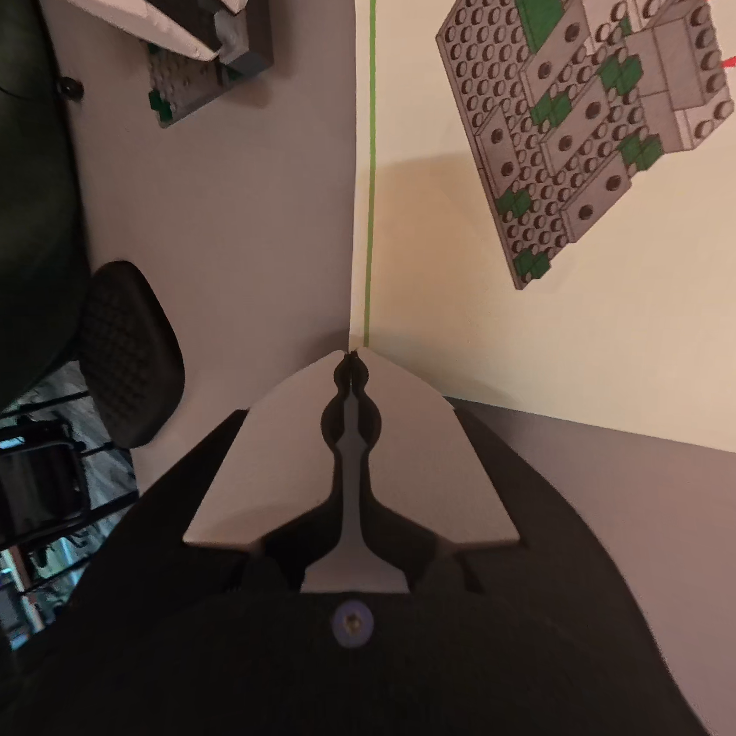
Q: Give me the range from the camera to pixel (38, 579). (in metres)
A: 1.83 m.
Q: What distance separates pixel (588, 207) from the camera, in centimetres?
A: 10 cm.
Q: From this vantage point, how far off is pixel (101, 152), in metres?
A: 0.25 m.
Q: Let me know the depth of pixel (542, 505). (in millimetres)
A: 72 mm.
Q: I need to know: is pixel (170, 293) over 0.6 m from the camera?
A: No.
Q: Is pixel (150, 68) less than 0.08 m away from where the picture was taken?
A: No.
